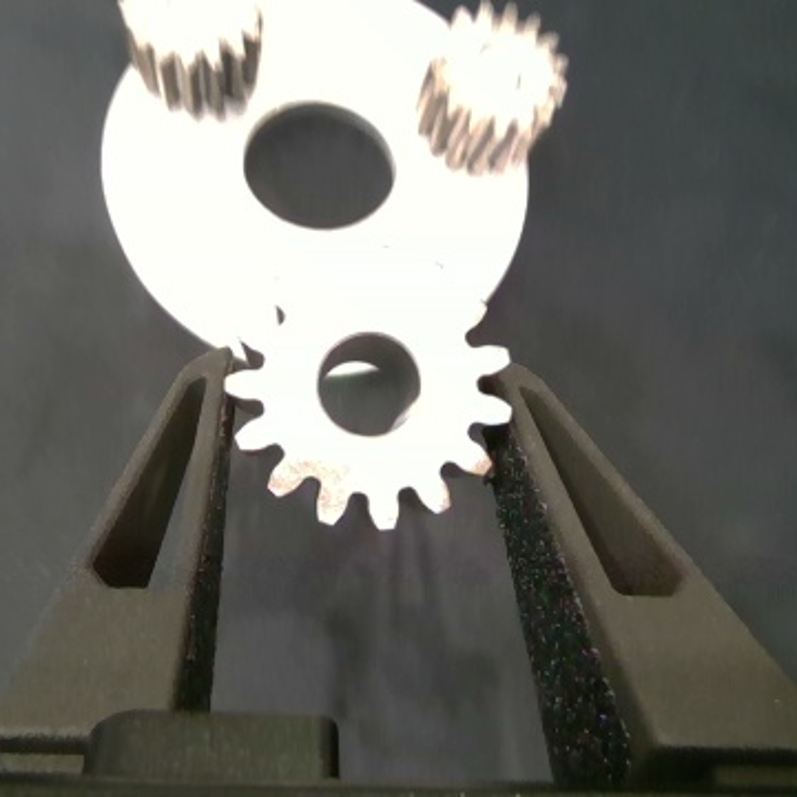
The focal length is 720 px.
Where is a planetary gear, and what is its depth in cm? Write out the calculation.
Pixel: (373, 466)
Opposite edges: (252, 419), (507, 407)
Span in pixels = sqrt((507 - 252)**2 + (419 - 407)**2) = 255 px
Physical span ~ 3.7 cm
Depth = focal length * physical span / span in pixels = 720 * 3.7 / 255 = 10.4 cm
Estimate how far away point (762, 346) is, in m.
0.246
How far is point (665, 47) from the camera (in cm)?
26.7
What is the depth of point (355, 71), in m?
0.244
